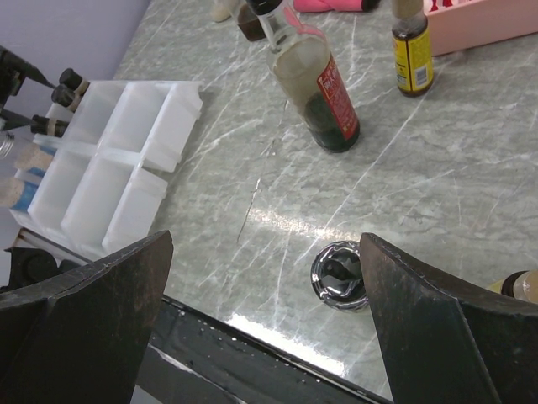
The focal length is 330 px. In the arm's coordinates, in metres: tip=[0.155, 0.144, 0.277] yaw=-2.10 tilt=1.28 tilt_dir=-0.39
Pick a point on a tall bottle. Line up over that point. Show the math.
Tall bottle: at (299, 59)
Spot straight below the gripper: (352, 282)
Gap right in the image ≈ -0.018 m
Gap up in the image ≈ 0.201 m
Image right, in the arm's axes = (cos(yaw), sin(yaw)) = (cos(-2.10), sin(-2.10)) = (-0.505, -0.863)
Image up, in the arm's axes = (-sin(yaw), cos(yaw)) = (0.863, -0.505)
Move = gap right × image right + gap up × image up = -0.018 × (-0.505, -0.863) + 0.201 × (0.863, -0.505) = (0.183, -0.086) m
New position = tip + move = (0.155, 0.144) + (0.183, -0.086) = (0.338, 0.058) m
Length of the move = √(0.183² + (-0.086)²) = 0.202 m
Lined up to begin with (within 0.02 m)? 0.202 ≥ 0.02, so no
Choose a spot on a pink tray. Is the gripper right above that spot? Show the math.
Pink tray: at (475, 23)
Spot straight below the gripper: (352, 282)
Gap right in the image ≈ 0.154 m
Gap up in the image ≈ 0.297 m
Image right, in the arm's axes = (cos(yaw), sin(yaw)) = (cos(-2.10), sin(-2.10)) = (-0.505, -0.863)
Image up, in the arm's axes = (-sin(yaw), cos(yaw)) = (0.863, -0.505)
Move = gap right × image right + gap up × image up = 0.154 × (-0.505, -0.863) + 0.297 × (0.863, -0.505) = (0.179, -0.283) m
New position = tip + move = (0.155, 0.144) + (0.179, -0.283) = (0.334, -0.139) m
Length of the move = √(0.179² + (-0.283)²) = 0.335 m
Lined up (within 0.02 m)? 0.335 ≥ 0.02, so no
